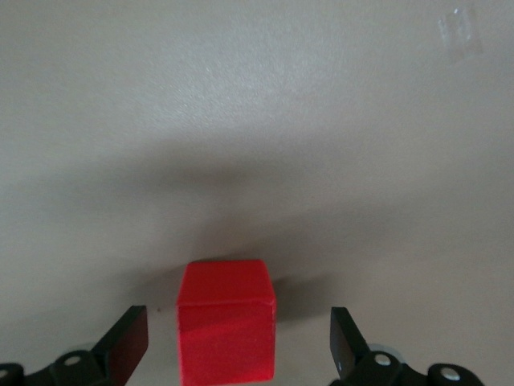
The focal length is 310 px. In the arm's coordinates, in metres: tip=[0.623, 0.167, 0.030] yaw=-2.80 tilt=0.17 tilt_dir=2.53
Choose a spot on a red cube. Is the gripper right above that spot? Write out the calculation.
Red cube: at (225, 331)
Spot straight below the gripper: (239, 314)
Error right in the image: about -0.007 m
Error up in the image: about -0.003 m
Image right, in the arm's axes = (cos(yaw), sin(yaw)) = (cos(-2.80), sin(-2.80)) = (-0.942, -0.335)
Image up, in the arm's axes = (-sin(yaw), cos(yaw)) = (0.335, -0.942)
Move = error right * image right + error up * image up = -0.007 * (-0.942, -0.335) + (-0.003) * (0.335, -0.942) = (0.006, 0.005) m
New position = tip + move = (0.623, 0.167) + (0.006, 0.005) = (0.629, 0.172) m
Distance to move = sqrt(0.006^2 + 0.005^2) = 0.008 m
Lined up (within 0.02 m)? 0.008 < 0.02, so yes
